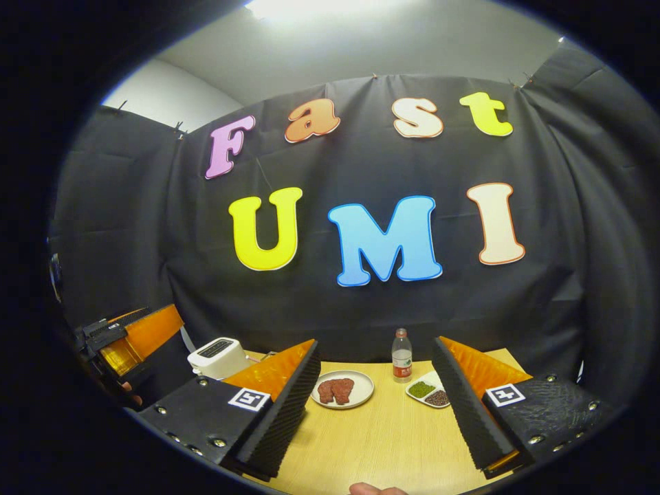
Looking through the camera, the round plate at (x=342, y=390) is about 531mm away.
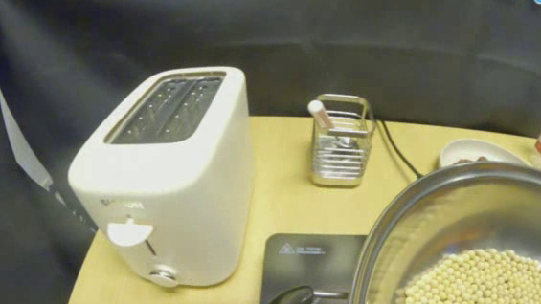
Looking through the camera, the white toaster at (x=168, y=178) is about 193mm away.
